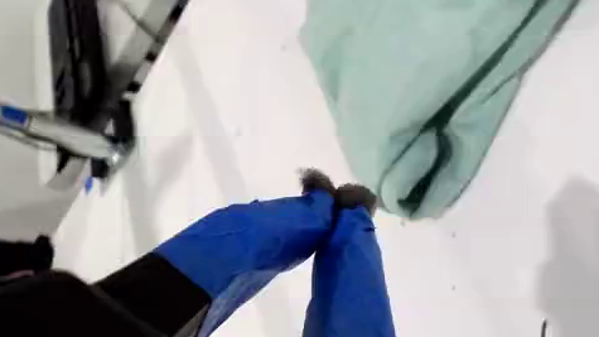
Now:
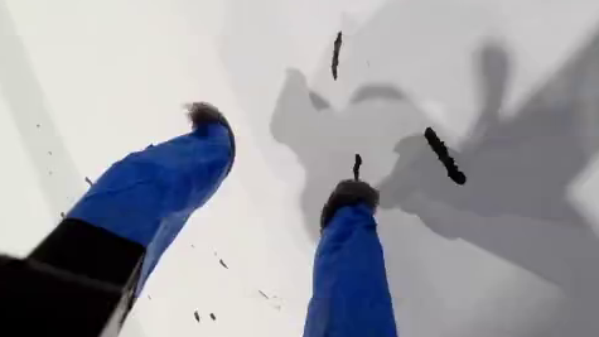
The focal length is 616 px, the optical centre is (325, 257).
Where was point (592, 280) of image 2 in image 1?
out of view
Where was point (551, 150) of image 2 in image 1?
out of view
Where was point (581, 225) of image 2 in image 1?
out of view
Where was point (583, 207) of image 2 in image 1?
out of view
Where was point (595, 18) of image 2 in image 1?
out of view
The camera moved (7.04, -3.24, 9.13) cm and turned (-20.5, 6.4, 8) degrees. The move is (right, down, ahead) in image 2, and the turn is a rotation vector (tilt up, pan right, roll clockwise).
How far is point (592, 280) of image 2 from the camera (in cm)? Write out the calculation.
In image 1: out of view, so can't triangulate
Estimated depth ≈ 14.3 cm
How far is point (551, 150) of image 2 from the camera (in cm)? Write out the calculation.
In image 1: out of view, so can't triangulate
Estimated depth ≈ 13.9 cm
